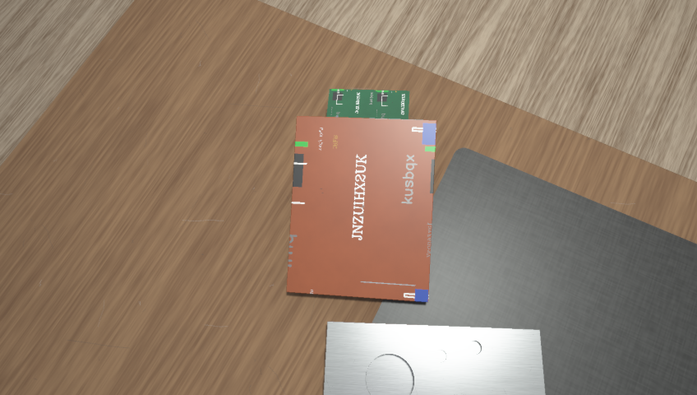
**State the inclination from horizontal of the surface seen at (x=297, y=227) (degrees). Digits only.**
16

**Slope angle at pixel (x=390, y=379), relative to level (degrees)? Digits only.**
0

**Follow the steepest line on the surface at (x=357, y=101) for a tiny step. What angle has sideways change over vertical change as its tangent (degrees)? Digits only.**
90

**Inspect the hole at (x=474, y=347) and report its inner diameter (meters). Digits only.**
0.014

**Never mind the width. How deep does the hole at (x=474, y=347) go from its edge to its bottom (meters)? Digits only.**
0.006

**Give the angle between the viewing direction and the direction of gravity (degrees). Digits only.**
19

